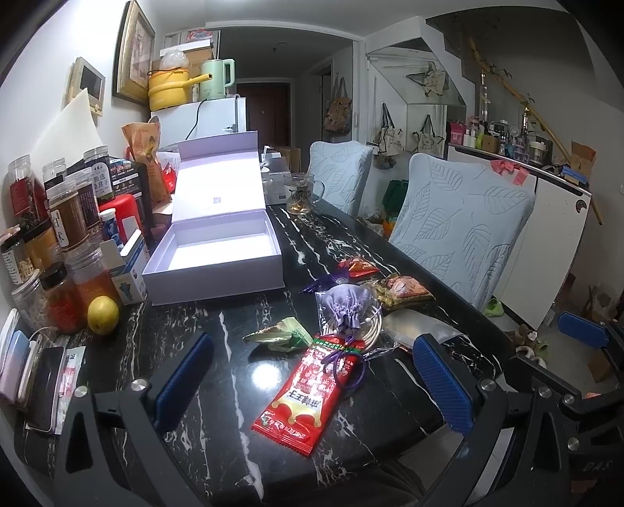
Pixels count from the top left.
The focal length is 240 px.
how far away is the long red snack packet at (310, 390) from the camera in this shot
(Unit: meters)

Maybe 0.205 m.

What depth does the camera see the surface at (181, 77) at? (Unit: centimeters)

Around 78.2 cm.

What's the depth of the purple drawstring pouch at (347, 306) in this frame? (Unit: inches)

10.3 in, roughly.

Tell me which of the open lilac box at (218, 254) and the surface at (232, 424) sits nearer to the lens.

Should be the surface at (232, 424).

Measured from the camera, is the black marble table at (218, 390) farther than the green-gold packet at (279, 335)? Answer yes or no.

No

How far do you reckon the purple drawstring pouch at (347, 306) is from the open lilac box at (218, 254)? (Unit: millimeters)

It's about 309 mm.

